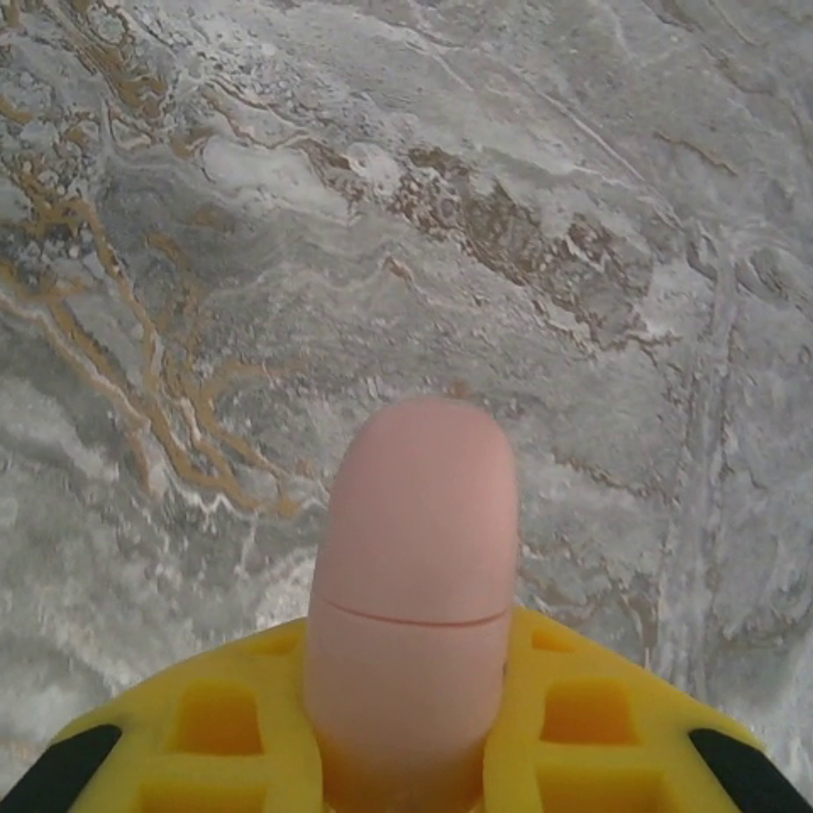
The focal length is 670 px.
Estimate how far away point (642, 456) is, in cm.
24.7
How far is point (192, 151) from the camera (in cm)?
14.8
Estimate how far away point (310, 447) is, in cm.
16.5
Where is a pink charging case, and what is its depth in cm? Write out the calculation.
Location: (414, 525)
Edge pixels: (313, 573), (513, 601)
Size in the image = √((513 - 313)² + (601 - 573)²) = 202 px
Real size ≈ 2.0 cm
Depth = focal length × real size / size in the image = 670 × 2.0 / 202 = 6.6 cm
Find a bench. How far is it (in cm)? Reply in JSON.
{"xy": [95, 254], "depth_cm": 13.6}
